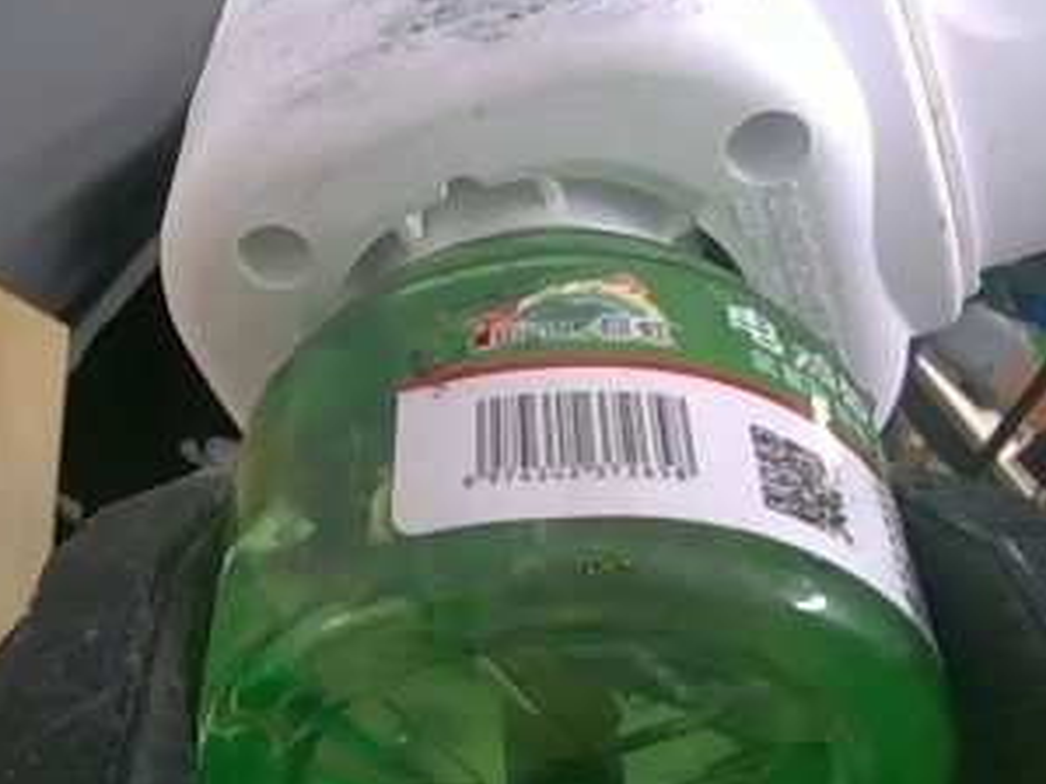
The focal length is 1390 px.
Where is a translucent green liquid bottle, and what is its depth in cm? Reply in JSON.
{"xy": [578, 687], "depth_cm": 7.2}
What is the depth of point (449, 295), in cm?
8.1
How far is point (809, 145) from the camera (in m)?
0.099
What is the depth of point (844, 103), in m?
0.102
